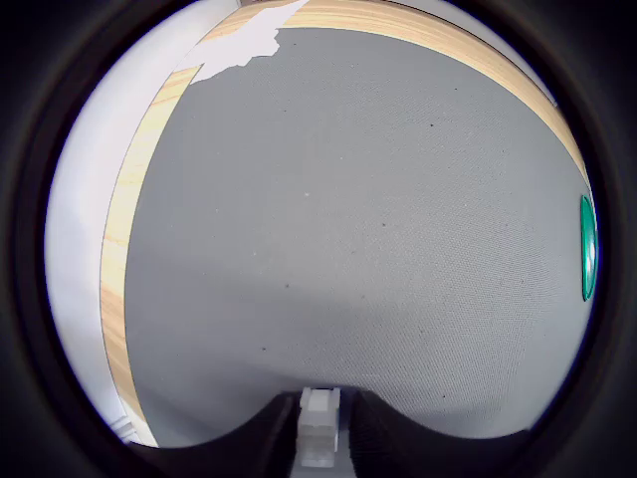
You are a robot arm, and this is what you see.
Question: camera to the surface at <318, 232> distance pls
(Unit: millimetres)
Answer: Maybe 86 mm.

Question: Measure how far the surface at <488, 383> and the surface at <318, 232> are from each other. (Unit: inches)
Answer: 3.6 in or so.

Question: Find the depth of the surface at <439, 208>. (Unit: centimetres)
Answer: Depth: 8.5 cm.

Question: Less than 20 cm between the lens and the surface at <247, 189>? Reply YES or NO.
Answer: YES.

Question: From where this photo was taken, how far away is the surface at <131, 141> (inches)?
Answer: I'd estimate 3.8 in.

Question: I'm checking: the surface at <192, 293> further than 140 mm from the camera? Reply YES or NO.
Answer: NO.

